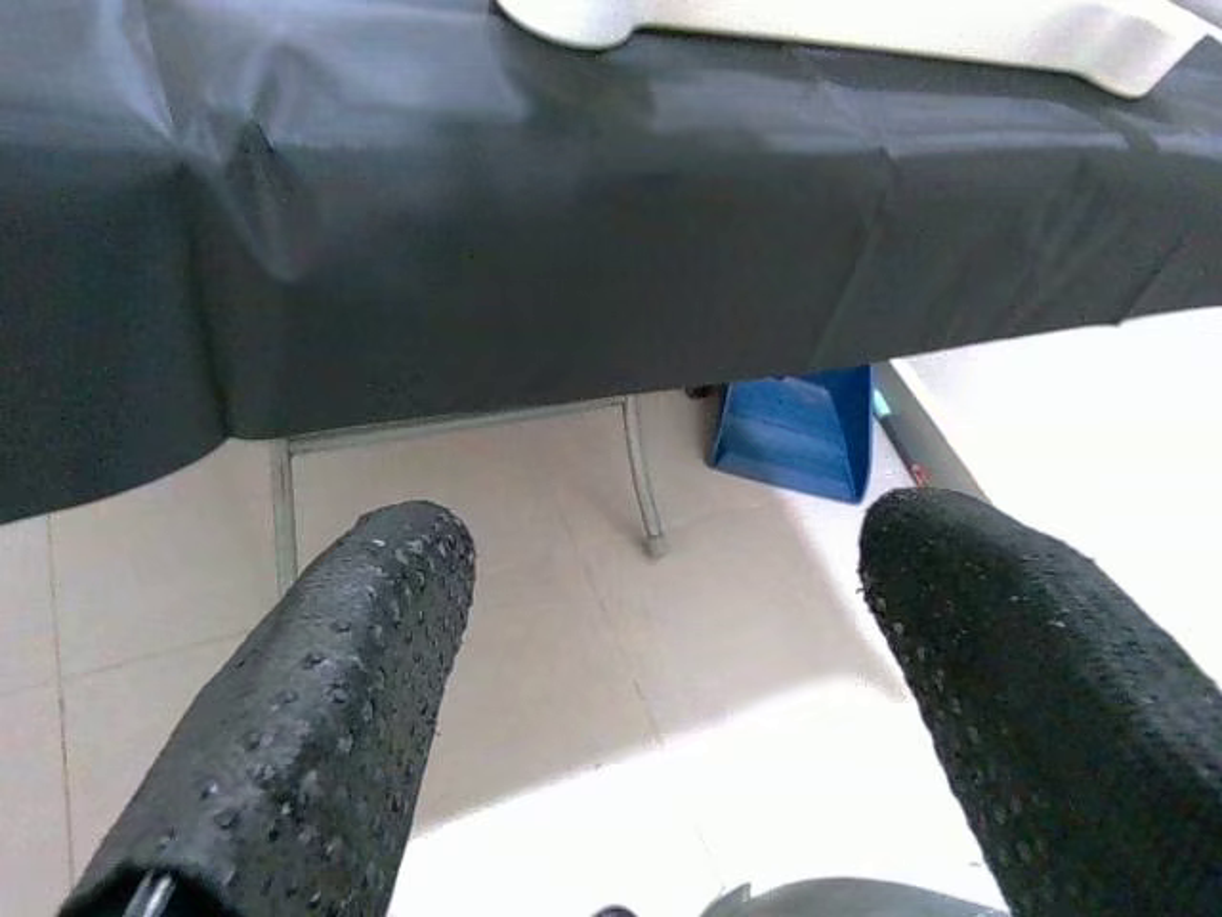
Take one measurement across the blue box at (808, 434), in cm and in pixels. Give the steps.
True size ≈ 22.6 cm
Edges: (716, 434), (871, 434)
Size in the image = 871 - 716 = 155 px
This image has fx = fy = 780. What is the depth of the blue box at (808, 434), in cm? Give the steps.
Depth = focal length × true size / size in the image = 780 × 22.6 / 155 = 113.7 cm
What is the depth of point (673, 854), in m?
0.818
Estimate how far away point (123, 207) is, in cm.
20.6
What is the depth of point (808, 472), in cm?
111.5
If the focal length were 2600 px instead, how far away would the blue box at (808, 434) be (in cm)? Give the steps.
Depth = focal length × true size / size in the image = 2600 × 22.6 / 155 = 379.1 cm
